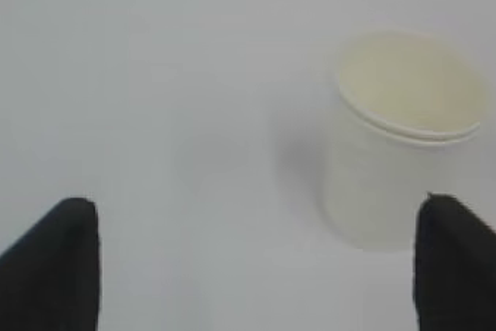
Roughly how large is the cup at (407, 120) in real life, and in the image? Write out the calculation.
Real span ~ 9.8 cm
Edge pixels: (394, 249), (417, 33)
Span in pixels = sqrt((417 - 394)**2 + (249 - 33)**2) = 217 px
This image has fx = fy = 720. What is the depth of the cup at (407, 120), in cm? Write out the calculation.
Depth = focal length * real span / span in pixels = 720 * 9.8 / 217 = 32.5 cm
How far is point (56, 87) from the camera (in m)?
0.404
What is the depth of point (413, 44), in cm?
32.5
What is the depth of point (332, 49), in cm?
45.4
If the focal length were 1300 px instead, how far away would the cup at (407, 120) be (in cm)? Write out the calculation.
Depth = focal length * real span / span in pixels = 1300 * 9.8 / 217 = 58.7 cm
